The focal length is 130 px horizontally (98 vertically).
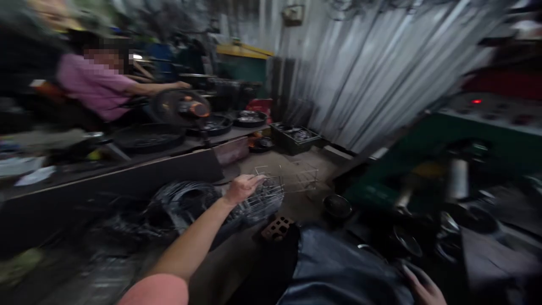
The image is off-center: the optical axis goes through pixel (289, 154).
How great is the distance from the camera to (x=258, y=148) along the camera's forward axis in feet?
4.853

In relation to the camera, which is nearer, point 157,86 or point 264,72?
point 157,86

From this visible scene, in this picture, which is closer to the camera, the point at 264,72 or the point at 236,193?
the point at 236,193

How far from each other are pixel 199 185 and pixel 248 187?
2.889 feet

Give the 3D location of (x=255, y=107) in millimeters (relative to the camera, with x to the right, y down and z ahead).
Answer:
(-363, -666, 1426)

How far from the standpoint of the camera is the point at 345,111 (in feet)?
4.295

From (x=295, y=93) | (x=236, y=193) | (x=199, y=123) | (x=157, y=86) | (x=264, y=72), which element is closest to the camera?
(x=236, y=193)

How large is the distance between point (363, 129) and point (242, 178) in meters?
1.333

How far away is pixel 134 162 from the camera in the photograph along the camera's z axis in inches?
31.30

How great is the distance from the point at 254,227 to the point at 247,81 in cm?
159.8

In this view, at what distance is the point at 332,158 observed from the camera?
1557 millimetres

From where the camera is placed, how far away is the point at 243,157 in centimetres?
142.2

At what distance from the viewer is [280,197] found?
0.743 meters

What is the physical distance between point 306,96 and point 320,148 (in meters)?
0.793

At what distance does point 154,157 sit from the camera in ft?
2.828

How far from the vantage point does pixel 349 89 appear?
3.855ft

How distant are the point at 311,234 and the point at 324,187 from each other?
0.707 metres

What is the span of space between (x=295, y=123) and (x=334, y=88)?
23.06 inches

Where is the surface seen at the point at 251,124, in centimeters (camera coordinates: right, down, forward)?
(-38.6, -41.5, 136.8)

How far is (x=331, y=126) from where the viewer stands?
152.7 centimetres

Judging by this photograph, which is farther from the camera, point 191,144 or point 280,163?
point 280,163

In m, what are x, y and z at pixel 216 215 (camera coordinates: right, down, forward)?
(-0.175, 0.193, 0.321)

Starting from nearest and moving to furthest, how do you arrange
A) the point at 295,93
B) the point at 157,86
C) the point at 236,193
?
the point at 236,193 → the point at 157,86 → the point at 295,93
